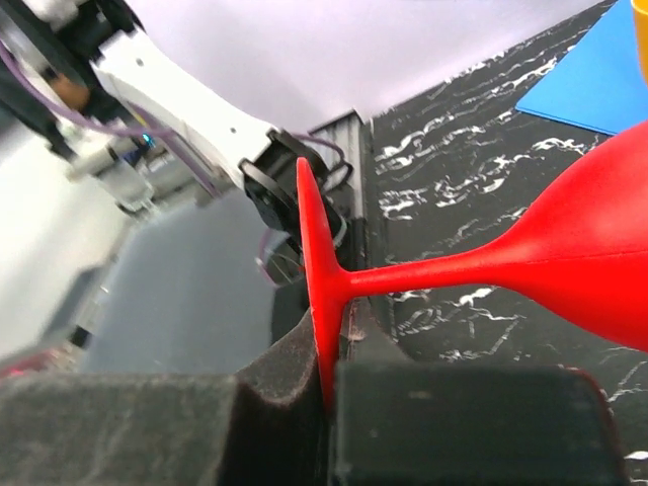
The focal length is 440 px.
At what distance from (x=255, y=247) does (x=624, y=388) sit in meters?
0.49

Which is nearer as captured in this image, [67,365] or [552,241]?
[552,241]

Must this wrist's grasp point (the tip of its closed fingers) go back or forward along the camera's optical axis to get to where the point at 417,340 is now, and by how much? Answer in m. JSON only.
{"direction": "forward", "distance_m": 0.244}

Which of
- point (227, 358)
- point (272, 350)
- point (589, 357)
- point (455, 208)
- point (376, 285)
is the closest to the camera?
point (272, 350)

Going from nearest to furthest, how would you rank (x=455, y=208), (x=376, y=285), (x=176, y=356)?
(x=376, y=285) < (x=455, y=208) < (x=176, y=356)

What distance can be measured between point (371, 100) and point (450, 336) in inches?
18.86

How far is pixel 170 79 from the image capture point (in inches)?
18.69

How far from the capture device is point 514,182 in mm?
451

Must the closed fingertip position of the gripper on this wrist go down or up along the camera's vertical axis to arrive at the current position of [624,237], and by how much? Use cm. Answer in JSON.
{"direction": "up", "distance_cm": 2.1}

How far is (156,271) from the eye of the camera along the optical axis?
0.77 meters

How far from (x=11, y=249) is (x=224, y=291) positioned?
2.11 meters

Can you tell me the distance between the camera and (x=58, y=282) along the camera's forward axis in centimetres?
237.6

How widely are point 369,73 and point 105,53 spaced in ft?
1.25

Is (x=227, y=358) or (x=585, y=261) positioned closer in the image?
(x=585, y=261)

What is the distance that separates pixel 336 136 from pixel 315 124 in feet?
0.17

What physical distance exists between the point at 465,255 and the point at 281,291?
0.43m

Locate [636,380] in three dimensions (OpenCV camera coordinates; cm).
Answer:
(21.0, 9.3, 27.4)

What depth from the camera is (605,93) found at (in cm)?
45.5

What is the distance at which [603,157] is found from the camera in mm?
111

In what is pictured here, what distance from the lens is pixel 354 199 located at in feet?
1.92

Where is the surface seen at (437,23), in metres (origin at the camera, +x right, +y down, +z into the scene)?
(0.170, -0.326, 0.641)

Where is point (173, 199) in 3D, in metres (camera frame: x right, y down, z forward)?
(-0.310, -0.089, 0.945)

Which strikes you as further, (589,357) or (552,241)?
(589,357)

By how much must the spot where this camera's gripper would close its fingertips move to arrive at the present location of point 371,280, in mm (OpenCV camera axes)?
(7, -8, -25)

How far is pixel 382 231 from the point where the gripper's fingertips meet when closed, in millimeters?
378

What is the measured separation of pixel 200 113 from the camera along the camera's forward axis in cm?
46.7

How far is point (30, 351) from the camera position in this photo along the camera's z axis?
0.82 m
